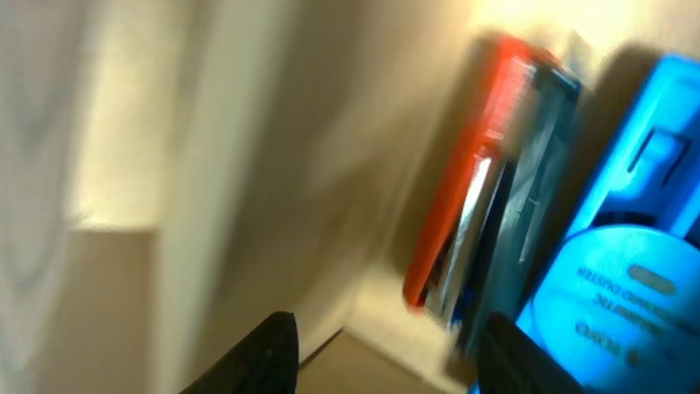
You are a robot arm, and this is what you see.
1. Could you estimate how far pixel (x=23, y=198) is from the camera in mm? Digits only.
316
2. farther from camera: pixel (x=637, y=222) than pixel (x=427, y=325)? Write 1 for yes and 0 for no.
0
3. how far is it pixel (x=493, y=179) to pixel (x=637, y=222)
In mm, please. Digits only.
46
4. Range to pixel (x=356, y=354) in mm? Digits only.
188
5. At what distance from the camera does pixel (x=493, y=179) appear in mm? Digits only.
149
